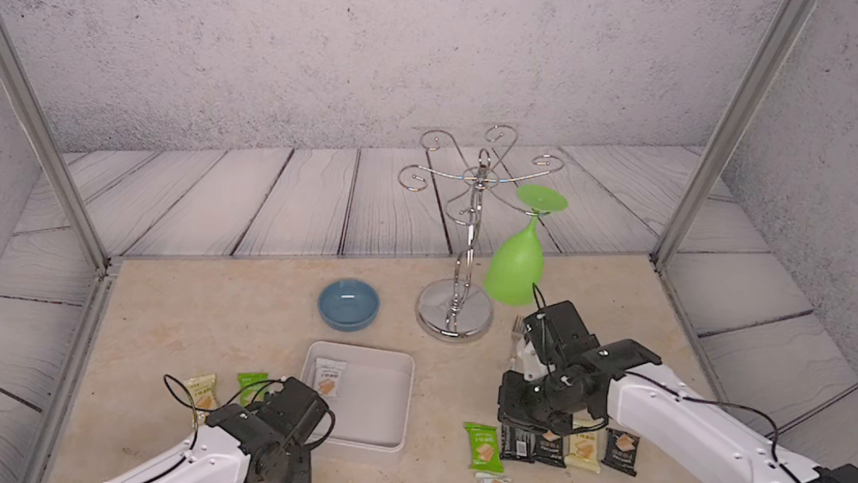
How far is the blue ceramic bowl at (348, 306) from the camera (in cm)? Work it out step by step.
Endpoints: (316, 306), (379, 306)
True size: about 11.9 cm
Size in pixels = 379 - 316 = 63 px
Focal length: about 600 px
Depth = focal length * true size / size in pixels = 600 * 11.9 / 63 = 113.3 cm
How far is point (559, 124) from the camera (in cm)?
104.8
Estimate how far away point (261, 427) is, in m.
0.631
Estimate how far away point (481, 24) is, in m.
0.918
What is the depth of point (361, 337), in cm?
111.3
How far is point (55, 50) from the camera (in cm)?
93.7
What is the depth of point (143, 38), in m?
0.931
